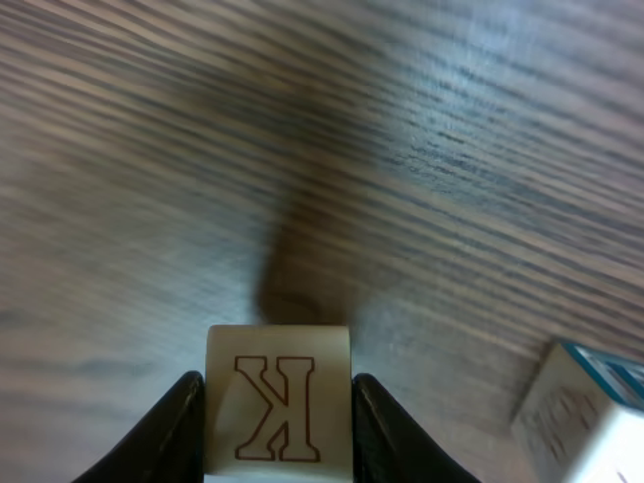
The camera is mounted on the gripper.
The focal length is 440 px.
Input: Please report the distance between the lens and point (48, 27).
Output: approx. 10.6 centimeters
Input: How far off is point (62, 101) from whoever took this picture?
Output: approx. 11.1 centimeters
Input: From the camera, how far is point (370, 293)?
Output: approx. 12.3 centimeters
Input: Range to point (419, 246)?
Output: approx. 11.9 centimeters
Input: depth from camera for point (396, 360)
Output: approx. 12.9 centimeters
